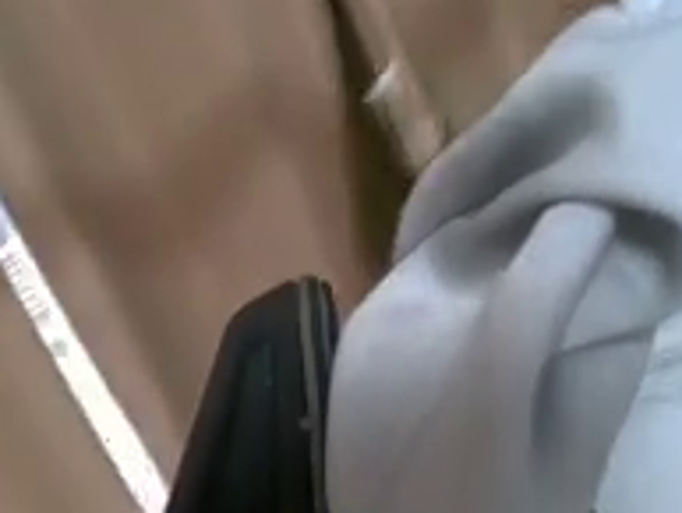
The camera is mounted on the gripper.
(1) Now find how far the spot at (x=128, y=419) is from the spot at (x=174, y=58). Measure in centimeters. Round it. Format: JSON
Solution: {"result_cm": 26}
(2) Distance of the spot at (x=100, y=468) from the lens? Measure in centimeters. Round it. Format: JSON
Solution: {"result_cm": 83}
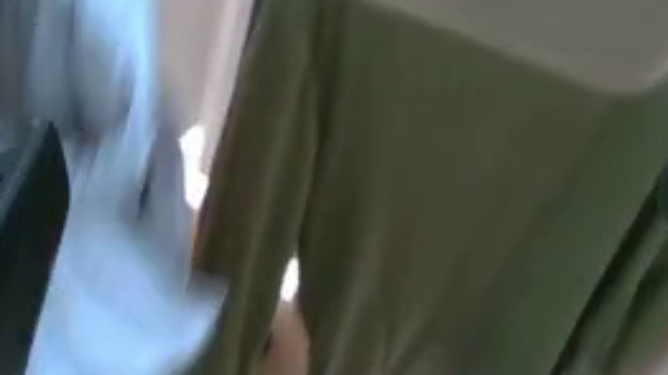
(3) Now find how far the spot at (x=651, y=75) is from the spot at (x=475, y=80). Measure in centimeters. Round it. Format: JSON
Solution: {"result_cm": 11}
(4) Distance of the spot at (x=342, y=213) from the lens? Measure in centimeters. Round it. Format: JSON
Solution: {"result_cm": 58}
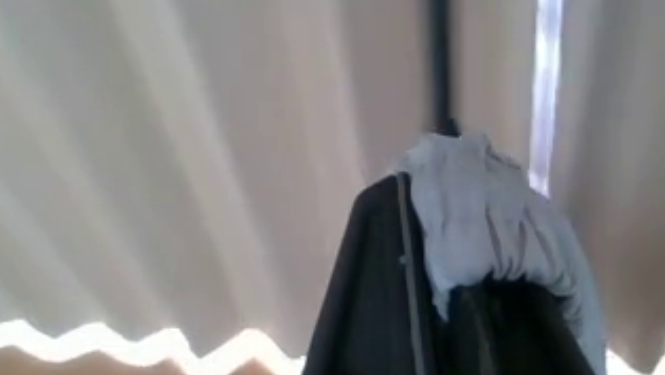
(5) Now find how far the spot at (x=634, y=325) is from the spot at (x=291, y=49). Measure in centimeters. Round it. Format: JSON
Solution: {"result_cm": 68}
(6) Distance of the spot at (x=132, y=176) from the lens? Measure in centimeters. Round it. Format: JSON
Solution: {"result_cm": 99}
